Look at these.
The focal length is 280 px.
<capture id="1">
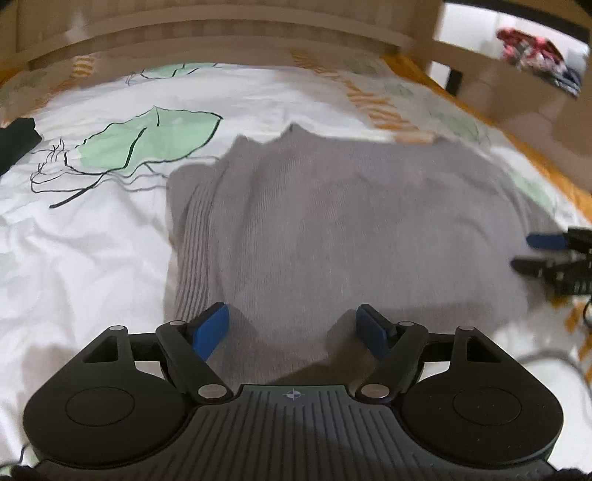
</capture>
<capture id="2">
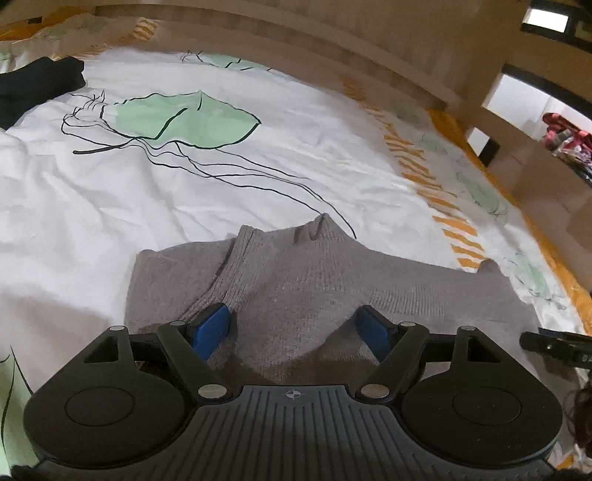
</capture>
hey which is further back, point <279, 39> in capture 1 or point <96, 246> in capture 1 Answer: Point <279, 39> in capture 1
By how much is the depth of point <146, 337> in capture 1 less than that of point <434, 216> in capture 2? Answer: 28.1 cm
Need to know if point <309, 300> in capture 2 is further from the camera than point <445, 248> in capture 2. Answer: Nope
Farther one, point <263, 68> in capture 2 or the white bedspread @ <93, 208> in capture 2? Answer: Point <263, 68> in capture 2
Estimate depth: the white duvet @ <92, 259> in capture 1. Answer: Approximately 15.9 cm
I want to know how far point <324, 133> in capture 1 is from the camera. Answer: Approximately 36.0 cm
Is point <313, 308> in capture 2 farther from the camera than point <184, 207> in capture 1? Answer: Nope
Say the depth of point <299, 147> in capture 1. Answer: Approximately 23.0 cm
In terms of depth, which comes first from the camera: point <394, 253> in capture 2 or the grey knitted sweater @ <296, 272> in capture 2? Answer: The grey knitted sweater @ <296, 272> in capture 2
